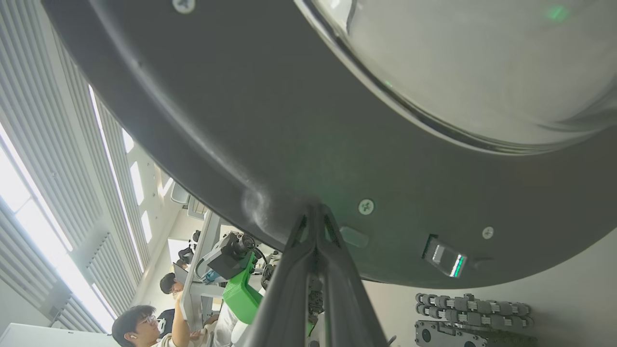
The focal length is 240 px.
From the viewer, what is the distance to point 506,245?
140mm

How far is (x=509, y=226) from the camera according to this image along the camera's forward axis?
0.137 metres

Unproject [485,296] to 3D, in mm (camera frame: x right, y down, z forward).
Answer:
(295, 207, 384)

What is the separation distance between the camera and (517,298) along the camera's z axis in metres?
0.344

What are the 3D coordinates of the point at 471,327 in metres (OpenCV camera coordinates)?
(0.238, 0.228, 0.336)

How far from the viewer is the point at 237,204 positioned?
0.105 meters

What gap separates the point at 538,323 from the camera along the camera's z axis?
31.3cm

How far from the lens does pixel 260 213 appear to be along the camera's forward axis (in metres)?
0.106

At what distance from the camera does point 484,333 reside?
325 mm

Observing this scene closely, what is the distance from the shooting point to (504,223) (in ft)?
0.446

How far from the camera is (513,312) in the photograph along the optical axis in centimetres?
32.3
